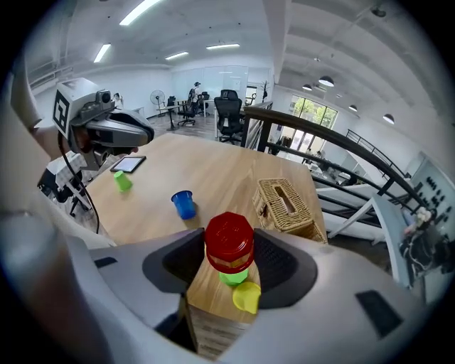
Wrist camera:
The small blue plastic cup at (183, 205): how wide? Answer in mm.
59 millimetres
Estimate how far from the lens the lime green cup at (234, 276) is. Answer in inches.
6.8 inches
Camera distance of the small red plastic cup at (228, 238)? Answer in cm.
9.5 centimetres
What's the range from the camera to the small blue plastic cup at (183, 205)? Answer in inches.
12.4 inches
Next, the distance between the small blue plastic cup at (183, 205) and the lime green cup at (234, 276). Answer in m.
0.239 metres
